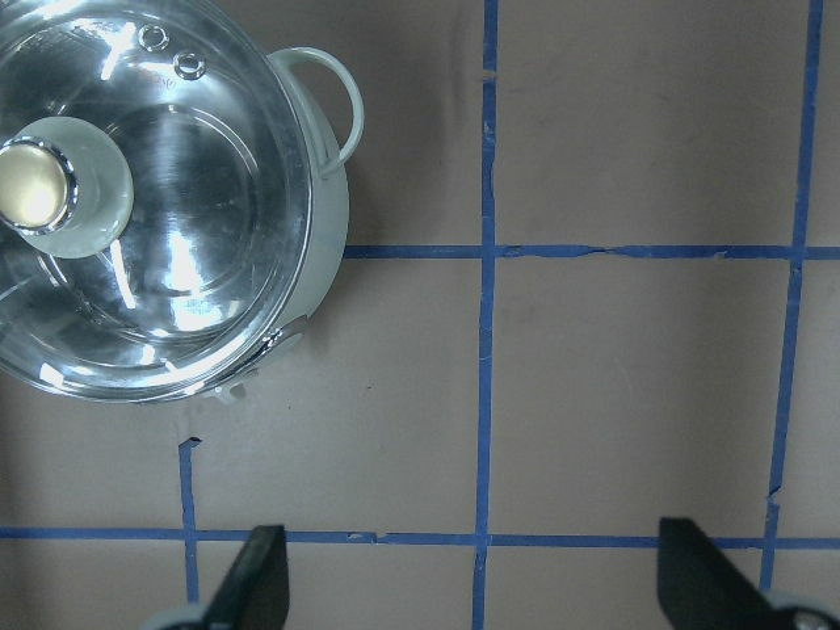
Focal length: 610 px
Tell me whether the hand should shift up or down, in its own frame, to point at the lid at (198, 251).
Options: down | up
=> up
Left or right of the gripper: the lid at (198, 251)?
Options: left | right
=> left
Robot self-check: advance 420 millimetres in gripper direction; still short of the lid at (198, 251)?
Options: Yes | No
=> No
